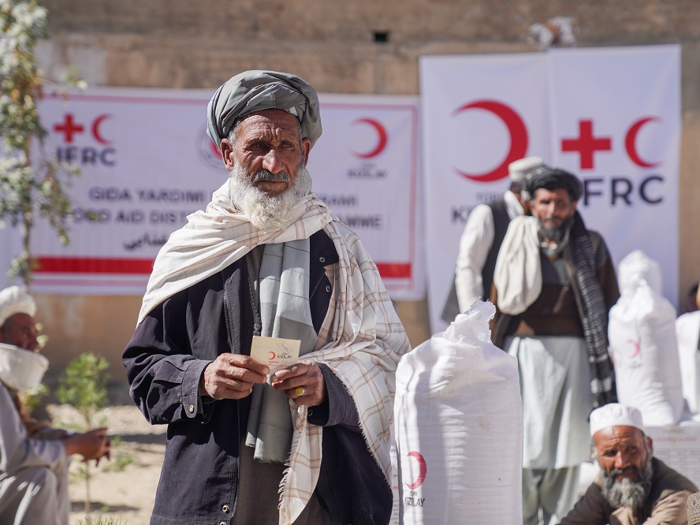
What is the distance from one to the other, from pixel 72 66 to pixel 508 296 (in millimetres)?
5801

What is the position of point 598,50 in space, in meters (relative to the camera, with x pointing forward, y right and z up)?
(8.74, 2.36, 2.01)

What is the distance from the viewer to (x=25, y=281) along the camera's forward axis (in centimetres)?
784

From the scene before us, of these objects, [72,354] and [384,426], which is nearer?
[384,426]

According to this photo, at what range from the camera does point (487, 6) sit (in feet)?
29.7

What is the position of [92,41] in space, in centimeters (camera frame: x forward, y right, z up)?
(886, -247, 212)

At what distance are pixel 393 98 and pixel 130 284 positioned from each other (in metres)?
3.09

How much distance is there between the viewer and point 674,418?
17.1ft

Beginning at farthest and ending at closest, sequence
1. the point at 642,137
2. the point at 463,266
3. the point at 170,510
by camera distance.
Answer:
the point at 642,137
the point at 463,266
the point at 170,510

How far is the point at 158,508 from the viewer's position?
230 cm

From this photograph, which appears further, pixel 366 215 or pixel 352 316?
pixel 366 215

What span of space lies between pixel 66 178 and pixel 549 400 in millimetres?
5605

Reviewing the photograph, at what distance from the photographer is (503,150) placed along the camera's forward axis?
8791 millimetres

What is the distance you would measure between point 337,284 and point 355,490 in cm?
53

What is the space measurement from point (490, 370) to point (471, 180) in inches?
238

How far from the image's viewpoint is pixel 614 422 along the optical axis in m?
3.87

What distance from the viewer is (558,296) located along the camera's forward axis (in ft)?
15.3

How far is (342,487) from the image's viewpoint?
2318 millimetres

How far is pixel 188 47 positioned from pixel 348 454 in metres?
7.28

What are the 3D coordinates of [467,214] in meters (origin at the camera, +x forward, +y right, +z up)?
(8.74, 1.12, 0.46)

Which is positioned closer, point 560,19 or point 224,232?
point 224,232

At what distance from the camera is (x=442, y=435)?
284 centimetres

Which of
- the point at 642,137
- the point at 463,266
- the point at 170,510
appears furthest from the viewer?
the point at 642,137
